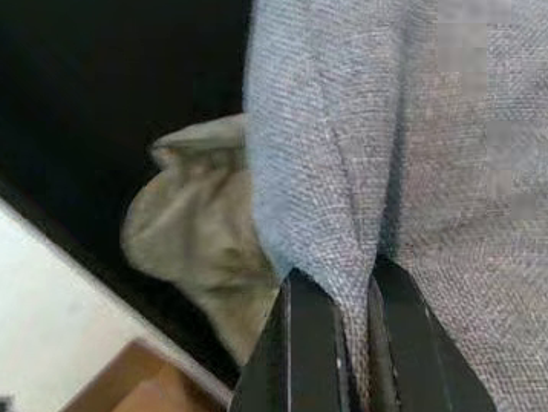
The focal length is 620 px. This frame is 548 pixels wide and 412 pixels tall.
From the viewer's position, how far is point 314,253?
0.300 ft

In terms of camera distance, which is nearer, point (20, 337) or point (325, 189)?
point (325, 189)

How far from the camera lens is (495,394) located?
0.09 m

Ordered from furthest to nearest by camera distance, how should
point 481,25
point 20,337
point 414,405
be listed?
point 20,337, point 481,25, point 414,405

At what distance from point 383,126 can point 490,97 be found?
0.112 feet

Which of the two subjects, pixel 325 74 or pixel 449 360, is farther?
pixel 325 74

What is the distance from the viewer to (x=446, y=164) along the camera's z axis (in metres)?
0.12

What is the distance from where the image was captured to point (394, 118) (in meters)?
0.11

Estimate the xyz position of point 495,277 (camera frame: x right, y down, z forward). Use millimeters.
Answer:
(38, 12, 107)

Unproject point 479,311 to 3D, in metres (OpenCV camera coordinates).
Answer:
(0.034, 0.018, 0.104)

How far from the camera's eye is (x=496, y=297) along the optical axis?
104 mm

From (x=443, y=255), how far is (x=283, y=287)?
0.03 meters

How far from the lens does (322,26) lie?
108mm

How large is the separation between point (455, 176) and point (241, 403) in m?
0.06

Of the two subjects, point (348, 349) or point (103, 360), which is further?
point (103, 360)

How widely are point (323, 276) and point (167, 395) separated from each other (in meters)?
0.82

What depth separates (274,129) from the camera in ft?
0.35

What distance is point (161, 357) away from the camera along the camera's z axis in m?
0.88

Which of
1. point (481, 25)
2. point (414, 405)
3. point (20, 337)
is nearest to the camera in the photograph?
point (414, 405)

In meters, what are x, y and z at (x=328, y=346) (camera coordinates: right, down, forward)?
(0.007, 0.018, 0.080)

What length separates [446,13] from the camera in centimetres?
12.6

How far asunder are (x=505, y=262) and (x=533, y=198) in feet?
0.05

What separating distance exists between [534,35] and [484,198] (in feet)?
0.14
